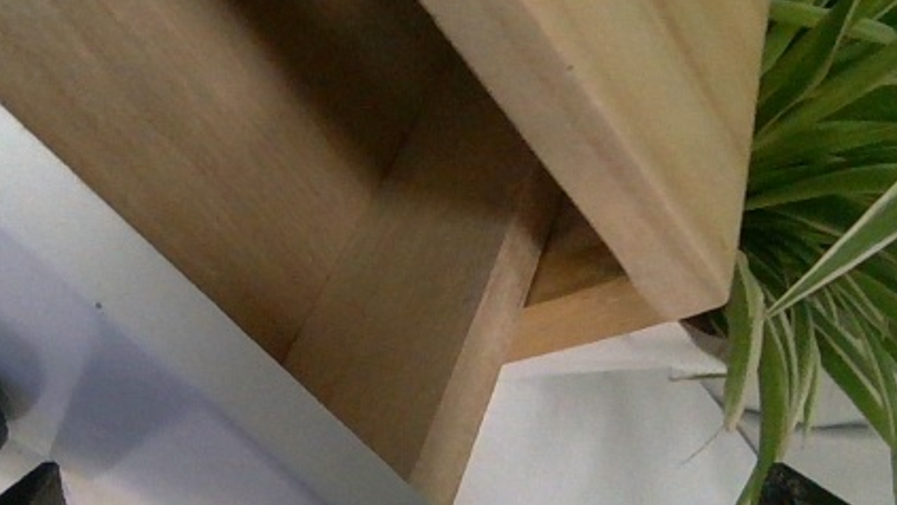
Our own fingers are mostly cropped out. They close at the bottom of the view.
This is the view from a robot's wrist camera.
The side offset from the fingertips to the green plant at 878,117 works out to 15.6 centimetres to the right.
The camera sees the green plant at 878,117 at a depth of 25.0 centimetres.
